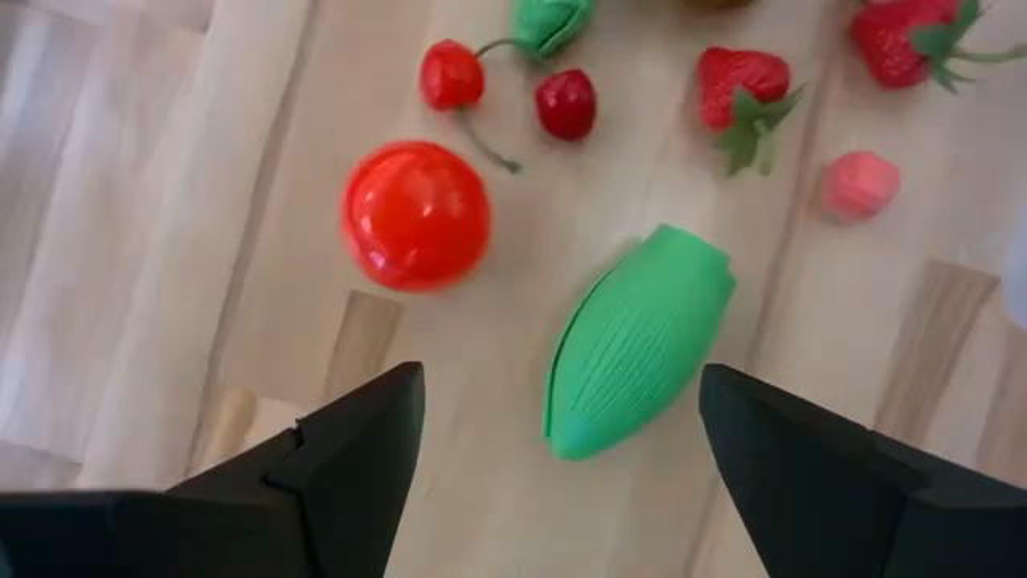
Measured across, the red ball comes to 5.1cm.
